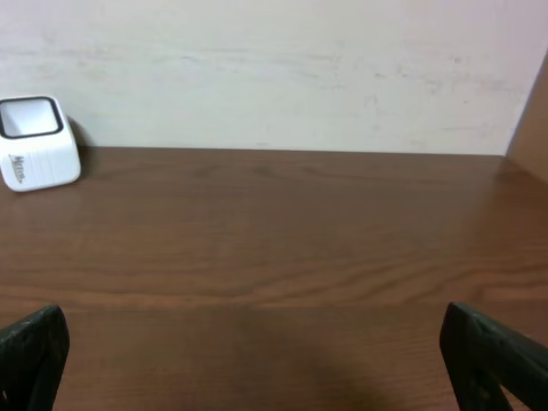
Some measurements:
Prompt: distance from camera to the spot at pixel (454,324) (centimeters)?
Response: Close to 9.4cm.

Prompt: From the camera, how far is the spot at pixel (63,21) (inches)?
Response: It's 18.9in away.

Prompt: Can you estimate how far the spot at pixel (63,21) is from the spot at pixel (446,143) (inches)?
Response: About 25.0in apart.

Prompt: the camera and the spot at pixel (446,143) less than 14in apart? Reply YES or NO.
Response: NO

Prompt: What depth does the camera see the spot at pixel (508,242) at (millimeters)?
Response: Around 450mm.

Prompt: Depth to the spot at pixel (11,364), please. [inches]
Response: Maybe 2.7in.

